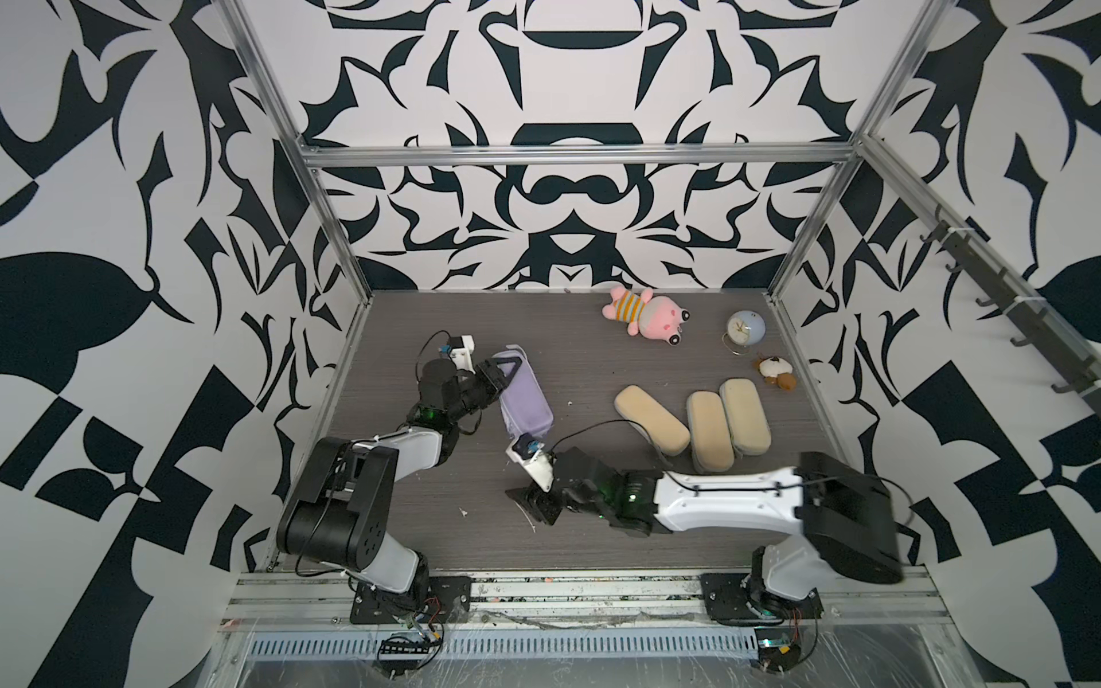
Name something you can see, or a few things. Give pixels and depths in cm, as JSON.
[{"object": "blue alarm clock", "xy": [746, 328], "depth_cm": 105.1}, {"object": "brown white plush toy", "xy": [776, 370], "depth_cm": 103.1}, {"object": "pink plush toy", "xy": [652, 316], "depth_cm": 109.4}]
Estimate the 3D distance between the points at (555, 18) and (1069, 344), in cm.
88.8
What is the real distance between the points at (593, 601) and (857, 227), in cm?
94.7
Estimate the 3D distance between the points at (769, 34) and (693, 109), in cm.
16.8
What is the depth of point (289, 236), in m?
0.943
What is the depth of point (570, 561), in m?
0.799
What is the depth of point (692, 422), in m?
0.940
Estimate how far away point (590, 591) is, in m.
0.764
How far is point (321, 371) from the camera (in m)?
1.069
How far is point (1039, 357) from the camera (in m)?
0.573
